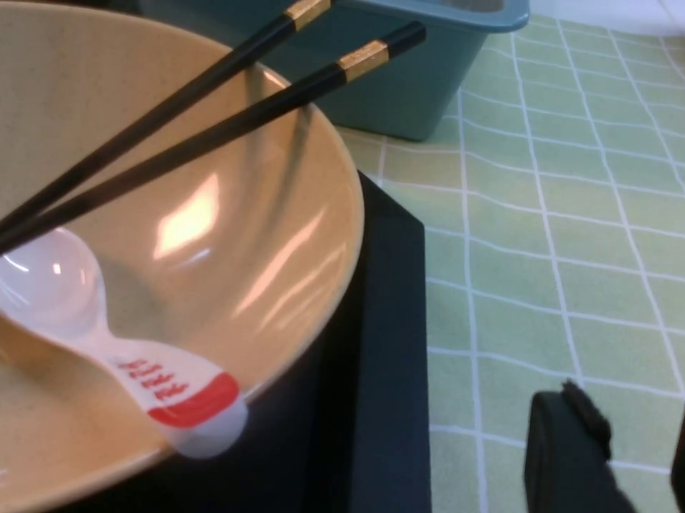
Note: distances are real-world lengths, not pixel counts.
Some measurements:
distance from point [643, 165] to point [51, 107] is roughly 297 mm
Seen from the camera, point [46, 92] lies at a depth of 249 mm.
From the lens, point [489, 242] is about 302 mm away.
Going straight from point [608, 100] to point [227, 187] covers 286 mm.
